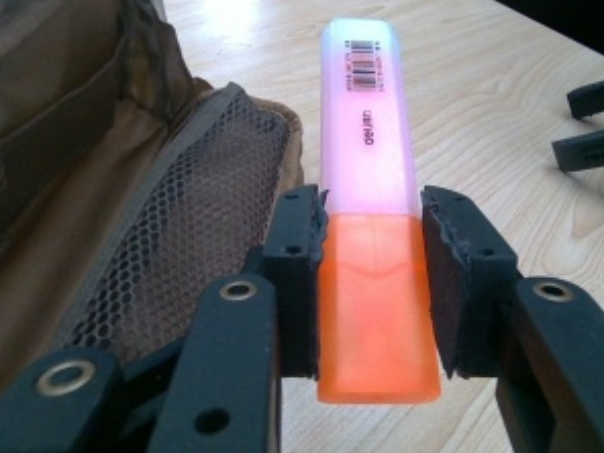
[request] Find the orange cap and give the pixel. (Use unknown if it's out of view.)
[reply] (376, 311)
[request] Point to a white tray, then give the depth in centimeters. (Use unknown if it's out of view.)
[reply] unknown
[request] Please determine whether point (368, 435) is closer to the camera than point (182, 131). (Y/N)
[reply] Y
[request] distance camera point (74, 429)
Report lengths in centimeters.
[reply] 5.2 cm
[request] At which pixel can you see the open brown fabric pencil case, and how far away, in centimeters? (Use unknown if it's out of view.)
[reply] (64, 190), 22.9 cm
